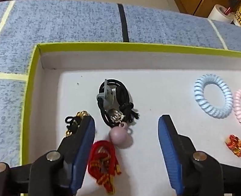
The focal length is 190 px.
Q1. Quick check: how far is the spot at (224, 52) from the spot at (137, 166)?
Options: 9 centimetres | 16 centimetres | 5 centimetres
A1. 16 centimetres

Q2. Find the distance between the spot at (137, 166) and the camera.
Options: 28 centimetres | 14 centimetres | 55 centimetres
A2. 14 centimetres

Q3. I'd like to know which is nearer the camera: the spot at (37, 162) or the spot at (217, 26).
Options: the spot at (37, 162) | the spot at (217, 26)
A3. the spot at (37, 162)

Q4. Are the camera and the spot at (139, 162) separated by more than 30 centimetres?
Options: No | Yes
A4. No

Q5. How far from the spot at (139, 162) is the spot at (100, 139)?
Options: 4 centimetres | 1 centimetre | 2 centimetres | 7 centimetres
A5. 4 centimetres

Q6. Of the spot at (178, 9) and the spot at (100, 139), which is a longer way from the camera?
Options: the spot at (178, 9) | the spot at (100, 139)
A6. the spot at (178, 9)

